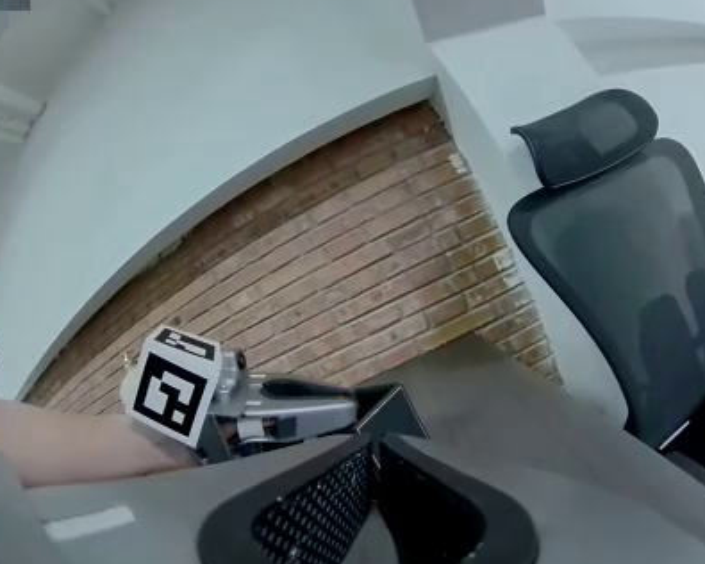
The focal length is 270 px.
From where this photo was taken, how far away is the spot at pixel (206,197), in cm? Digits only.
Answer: 69.9
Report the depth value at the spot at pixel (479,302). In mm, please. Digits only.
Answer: 699
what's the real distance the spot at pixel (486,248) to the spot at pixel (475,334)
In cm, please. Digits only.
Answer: 24.1
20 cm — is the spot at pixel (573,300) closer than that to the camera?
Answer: no
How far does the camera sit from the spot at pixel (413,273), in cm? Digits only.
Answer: 73.2
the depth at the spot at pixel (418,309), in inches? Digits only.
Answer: 28.7
